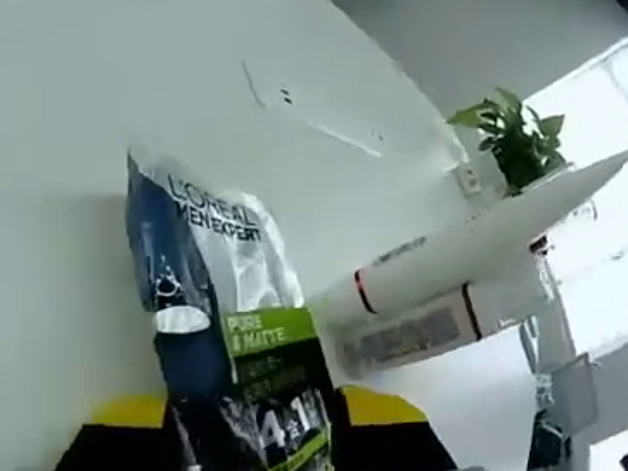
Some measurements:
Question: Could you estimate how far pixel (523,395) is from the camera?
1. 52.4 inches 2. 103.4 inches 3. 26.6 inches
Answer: 3.

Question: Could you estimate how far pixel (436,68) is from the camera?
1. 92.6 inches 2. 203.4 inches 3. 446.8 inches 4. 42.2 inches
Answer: 1.

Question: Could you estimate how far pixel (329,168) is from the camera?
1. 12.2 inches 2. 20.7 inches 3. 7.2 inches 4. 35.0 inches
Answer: 1.

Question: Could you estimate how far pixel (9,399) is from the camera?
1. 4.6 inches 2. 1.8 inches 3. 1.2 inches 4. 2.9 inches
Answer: 4.

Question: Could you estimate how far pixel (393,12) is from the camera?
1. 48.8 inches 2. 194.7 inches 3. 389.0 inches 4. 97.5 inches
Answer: 4.

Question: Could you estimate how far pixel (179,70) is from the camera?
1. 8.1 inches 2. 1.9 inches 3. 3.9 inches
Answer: 1.

